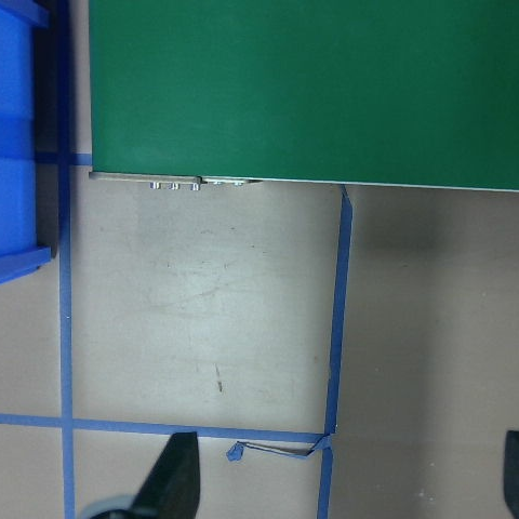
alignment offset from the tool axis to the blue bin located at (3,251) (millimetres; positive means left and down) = [252, -40]
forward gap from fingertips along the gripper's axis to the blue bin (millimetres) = 224
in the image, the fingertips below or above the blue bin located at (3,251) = below
